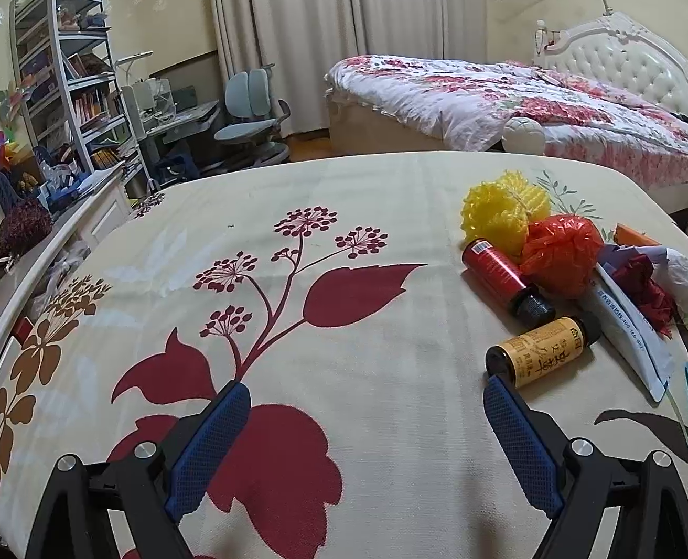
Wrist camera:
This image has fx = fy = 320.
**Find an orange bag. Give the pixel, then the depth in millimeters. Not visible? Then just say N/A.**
(563, 253), 143 mm

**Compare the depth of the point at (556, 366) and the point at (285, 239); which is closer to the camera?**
The point at (556, 366)

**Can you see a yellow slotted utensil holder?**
No

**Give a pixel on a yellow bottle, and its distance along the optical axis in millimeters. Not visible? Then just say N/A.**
(540, 352), 126 mm

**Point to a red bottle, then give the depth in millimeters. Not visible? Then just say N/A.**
(498, 271), 173 mm

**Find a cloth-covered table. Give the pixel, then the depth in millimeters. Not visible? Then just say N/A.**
(362, 258), 234 mm

